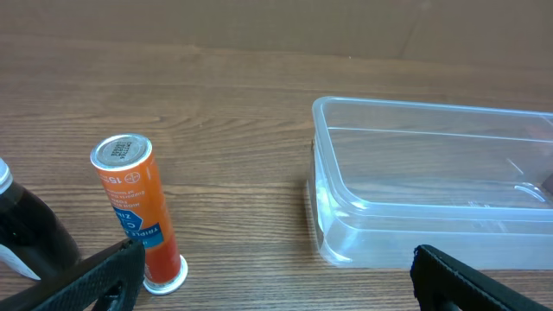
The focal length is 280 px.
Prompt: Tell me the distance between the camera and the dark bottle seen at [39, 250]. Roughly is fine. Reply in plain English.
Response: The z-distance from the camera to the dark bottle seen at [39, 250] is 7 inches.

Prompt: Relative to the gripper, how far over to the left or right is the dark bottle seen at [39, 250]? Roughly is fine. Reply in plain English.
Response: The left-right offset of the dark bottle seen at [39, 250] with respect to the end effector is 6 inches left.

